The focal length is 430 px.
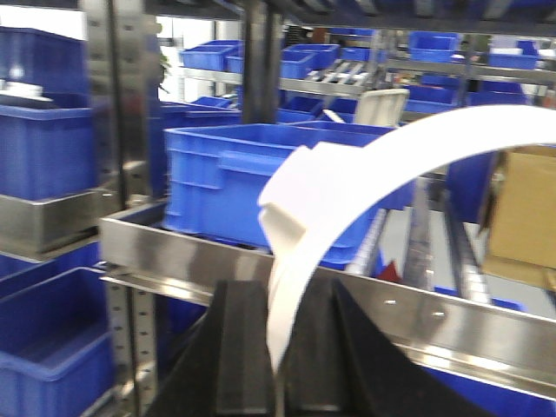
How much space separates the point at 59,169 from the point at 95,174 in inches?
2.31

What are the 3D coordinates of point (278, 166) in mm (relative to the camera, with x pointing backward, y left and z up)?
(-607, -1, 38)

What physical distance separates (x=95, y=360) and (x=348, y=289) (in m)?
0.64

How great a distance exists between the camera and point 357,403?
0.236 ft

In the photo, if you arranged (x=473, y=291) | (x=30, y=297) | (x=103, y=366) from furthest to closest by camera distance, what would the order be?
1. (x=30, y=297)
2. (x=103, y=366)
3. (x=473, y=291)

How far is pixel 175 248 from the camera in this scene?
61.2cm

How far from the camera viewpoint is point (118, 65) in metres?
0.71

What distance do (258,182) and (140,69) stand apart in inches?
10.89

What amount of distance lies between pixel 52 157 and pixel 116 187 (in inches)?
4.75

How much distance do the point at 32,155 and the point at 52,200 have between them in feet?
0.26

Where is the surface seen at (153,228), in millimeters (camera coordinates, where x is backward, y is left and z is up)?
(-623, 181, -53)

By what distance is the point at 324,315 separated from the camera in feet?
0.32

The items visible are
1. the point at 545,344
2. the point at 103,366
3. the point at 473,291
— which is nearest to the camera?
the point at 545,344

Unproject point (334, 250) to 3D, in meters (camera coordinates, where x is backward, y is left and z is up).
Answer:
(-0.624, -0.083, -0.085)

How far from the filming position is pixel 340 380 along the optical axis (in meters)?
0.08

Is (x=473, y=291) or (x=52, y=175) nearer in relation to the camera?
(x=473, y=291)

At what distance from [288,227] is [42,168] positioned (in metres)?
0.74

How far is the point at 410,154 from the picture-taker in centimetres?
9.5

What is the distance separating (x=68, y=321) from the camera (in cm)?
116.5

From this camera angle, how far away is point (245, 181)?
2.027 ft

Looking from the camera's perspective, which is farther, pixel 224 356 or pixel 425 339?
pixel 425 339

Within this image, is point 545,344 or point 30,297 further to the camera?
point 30,297

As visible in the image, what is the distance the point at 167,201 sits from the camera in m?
0.75
